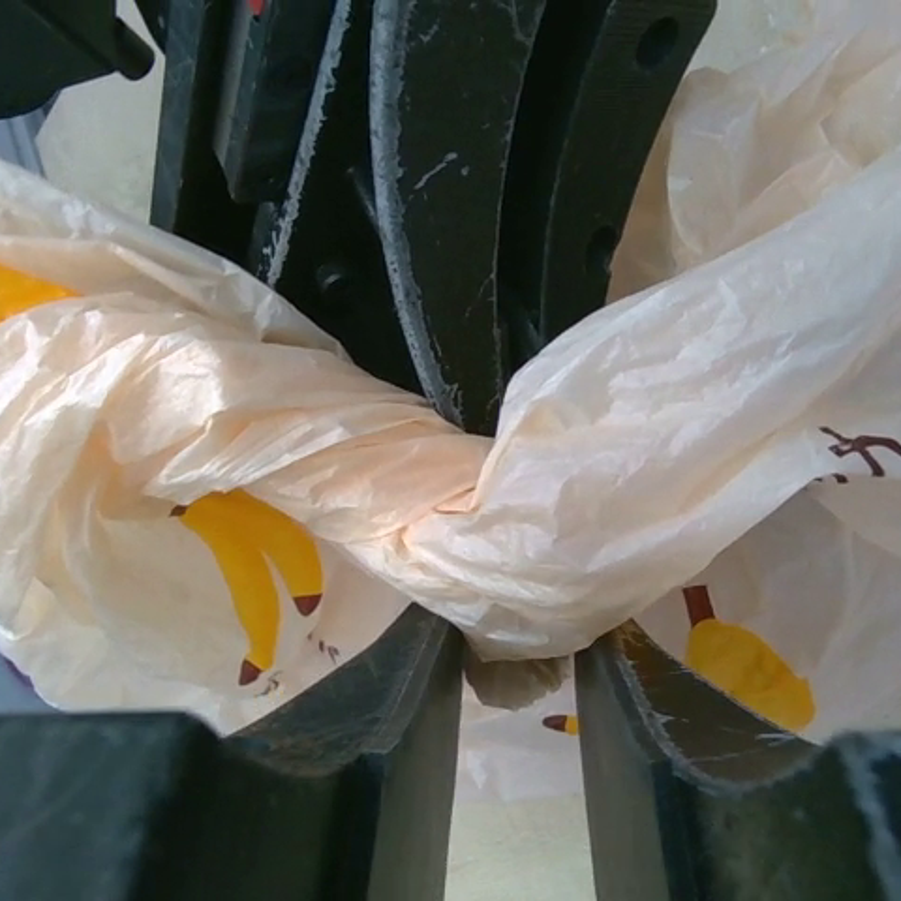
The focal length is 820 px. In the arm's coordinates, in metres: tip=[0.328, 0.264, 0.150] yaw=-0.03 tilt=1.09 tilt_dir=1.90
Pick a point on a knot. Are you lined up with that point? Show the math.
Knot: pixel (453, 498)
Where the gripper would land if it went straight down: (763, 603)
Error right in the image ≈ 0.016 m (as if seen from straight overhead; perspective puts the point's pixel left of the landing spot)
Error up in the image ≈ 0.014 m
Image right, in the arm's axes = (cos(yaw), sin(yaw)) = (cos(-0.03), sin(-0.03)) = (1.000, -0.030)
Image up, in the arm's axes = (-sin(yaw), cos(yaw)) = (0.030, 1.000)
Move = error right × image right + error up × image up = 0.016 × (1.000, -0.030) + 0.014 × (0.030, 1.000) = (0.016, 0.014) m
Goal = tip + move = (0.328, 0.264) + (0.016, 0.014) = (0.344, 0.278) m
Distance to move = √(0.016² + 0.014²) = 0.021 m
Lined up (within 0.02 m)? 0.021 ≥ 0.02, so no
